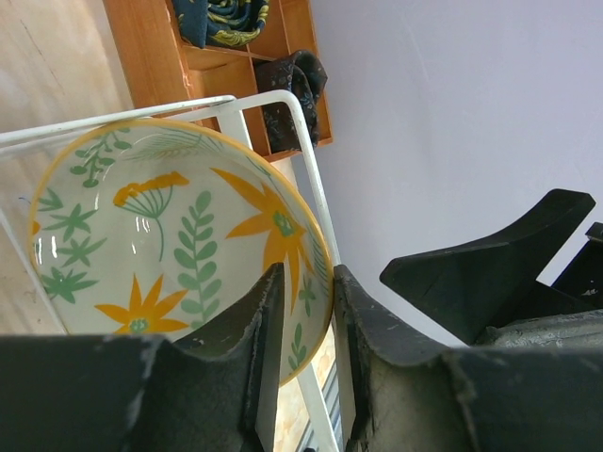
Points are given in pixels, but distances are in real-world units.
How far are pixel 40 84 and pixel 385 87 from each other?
1.211 feet

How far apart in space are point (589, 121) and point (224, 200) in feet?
1.415

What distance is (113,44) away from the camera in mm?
240

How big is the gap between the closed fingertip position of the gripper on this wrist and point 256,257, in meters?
0.035

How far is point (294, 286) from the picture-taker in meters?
0.158

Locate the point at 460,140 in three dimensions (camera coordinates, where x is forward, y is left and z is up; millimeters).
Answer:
(453, -190, 106)

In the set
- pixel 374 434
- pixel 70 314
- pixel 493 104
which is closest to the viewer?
pixel 374 434

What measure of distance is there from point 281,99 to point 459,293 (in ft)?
0.406

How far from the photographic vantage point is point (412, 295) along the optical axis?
172mm

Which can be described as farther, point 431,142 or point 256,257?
point 431,142

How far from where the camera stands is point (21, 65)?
18.9cm

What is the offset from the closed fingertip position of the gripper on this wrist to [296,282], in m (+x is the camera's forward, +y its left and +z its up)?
(0.008, 0.005, -0.005)

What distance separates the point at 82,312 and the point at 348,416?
5.37 inches

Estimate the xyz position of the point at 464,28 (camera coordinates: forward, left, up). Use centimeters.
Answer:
(40.6, -17.6, 22.1)

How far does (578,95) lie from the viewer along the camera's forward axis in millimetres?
395

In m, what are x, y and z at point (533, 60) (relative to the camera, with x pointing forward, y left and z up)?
(0.396, -0.248, 0.181)

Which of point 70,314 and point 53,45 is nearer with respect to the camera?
point 70,314

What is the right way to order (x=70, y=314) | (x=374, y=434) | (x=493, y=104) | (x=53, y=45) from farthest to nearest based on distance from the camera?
(x=493, y=104) > (x=53, y=45) > (x=70, y=314) > (x=374, y=434)

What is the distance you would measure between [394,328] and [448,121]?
0.425 m

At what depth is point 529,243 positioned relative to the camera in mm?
180

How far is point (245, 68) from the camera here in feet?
1.001

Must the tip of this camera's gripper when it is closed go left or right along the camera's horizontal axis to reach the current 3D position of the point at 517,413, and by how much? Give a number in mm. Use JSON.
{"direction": "right", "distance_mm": 16}

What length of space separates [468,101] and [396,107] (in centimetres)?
8.5

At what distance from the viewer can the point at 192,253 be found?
7.18 inches

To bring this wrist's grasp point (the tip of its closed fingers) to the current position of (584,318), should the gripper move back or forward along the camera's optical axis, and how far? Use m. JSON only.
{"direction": "back", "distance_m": 0.041}

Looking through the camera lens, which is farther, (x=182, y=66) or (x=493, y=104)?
(x=493, y=104)

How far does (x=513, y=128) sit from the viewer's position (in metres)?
0.428
